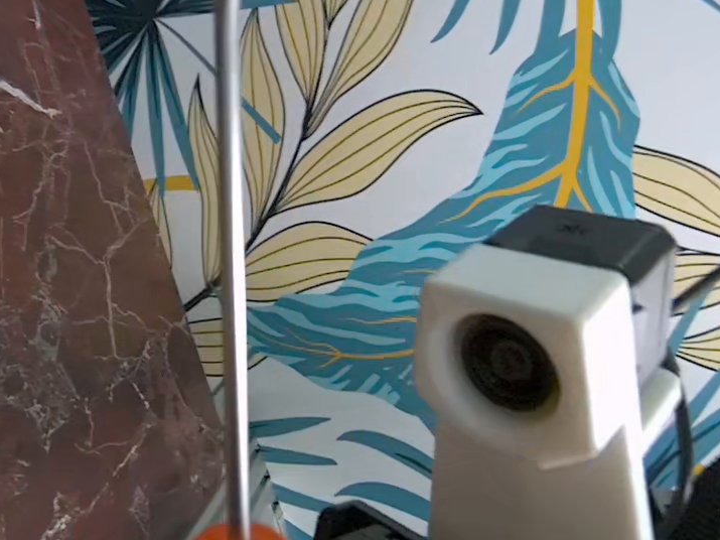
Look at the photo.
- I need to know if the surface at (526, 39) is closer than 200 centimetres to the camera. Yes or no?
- yes
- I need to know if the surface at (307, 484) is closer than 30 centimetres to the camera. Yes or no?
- no
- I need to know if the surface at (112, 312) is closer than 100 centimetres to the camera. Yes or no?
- yes
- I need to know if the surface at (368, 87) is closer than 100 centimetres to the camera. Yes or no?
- yes
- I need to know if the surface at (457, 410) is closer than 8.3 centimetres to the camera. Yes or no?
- no
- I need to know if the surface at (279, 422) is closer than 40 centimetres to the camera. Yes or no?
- no
